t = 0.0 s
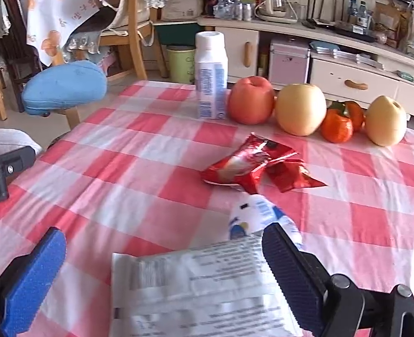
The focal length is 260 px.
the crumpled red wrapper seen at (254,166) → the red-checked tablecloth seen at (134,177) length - 14.2 cm
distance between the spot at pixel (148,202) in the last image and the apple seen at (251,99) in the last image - 20.6 cm
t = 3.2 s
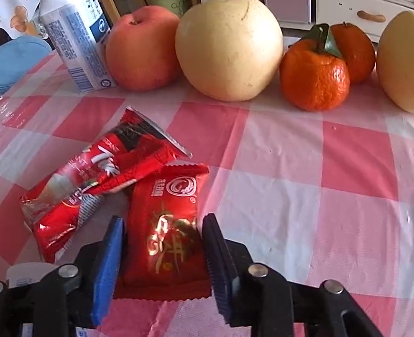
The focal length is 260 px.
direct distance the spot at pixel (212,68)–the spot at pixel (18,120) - 22.9 cm
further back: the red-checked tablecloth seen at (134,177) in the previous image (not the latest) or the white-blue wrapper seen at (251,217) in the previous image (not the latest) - The red-checked tablecloth
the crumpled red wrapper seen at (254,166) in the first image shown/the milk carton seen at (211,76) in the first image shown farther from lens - The milk carton
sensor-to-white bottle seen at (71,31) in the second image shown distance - 17.5 cm
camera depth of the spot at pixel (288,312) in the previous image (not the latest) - 15.5 cm
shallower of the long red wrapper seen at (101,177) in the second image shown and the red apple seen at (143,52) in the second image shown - The long red wrapper
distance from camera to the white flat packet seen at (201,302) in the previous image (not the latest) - 16.4 cm
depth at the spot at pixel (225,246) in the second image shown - 9.2 cm
